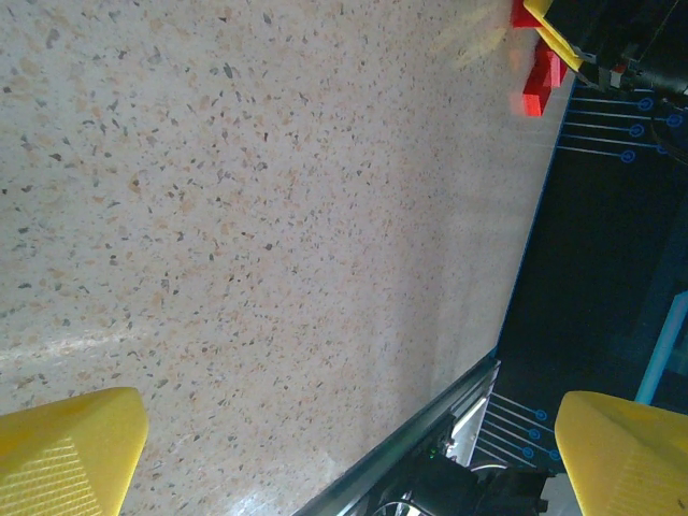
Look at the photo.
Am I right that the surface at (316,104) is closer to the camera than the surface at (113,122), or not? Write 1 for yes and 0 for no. 0
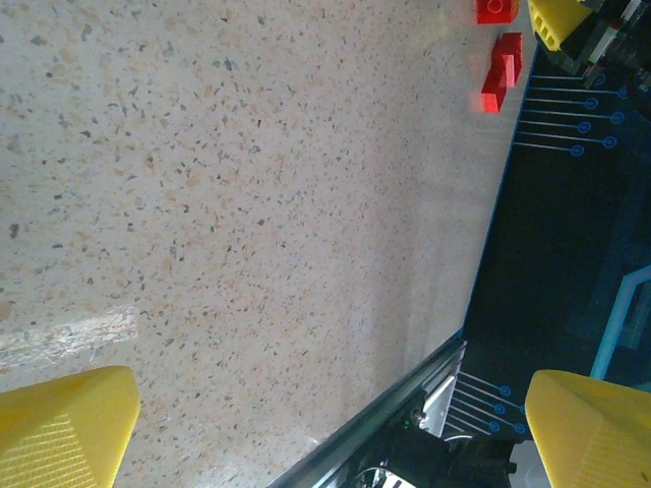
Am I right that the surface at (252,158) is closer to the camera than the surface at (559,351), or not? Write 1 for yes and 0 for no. 1
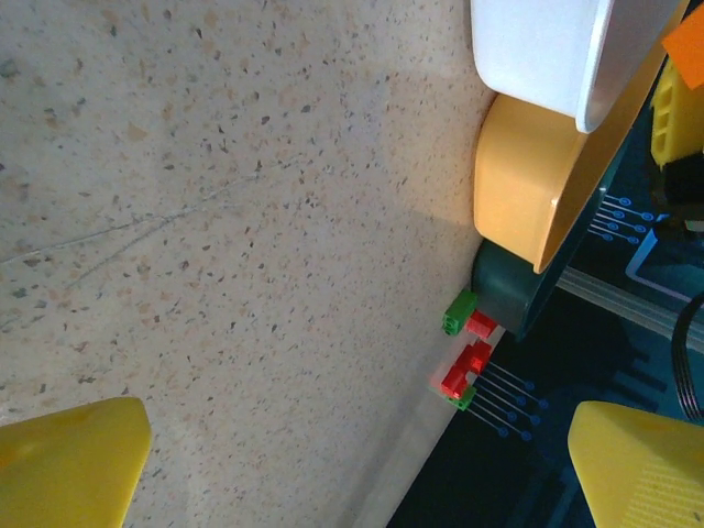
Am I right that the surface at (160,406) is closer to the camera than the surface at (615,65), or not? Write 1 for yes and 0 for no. 1
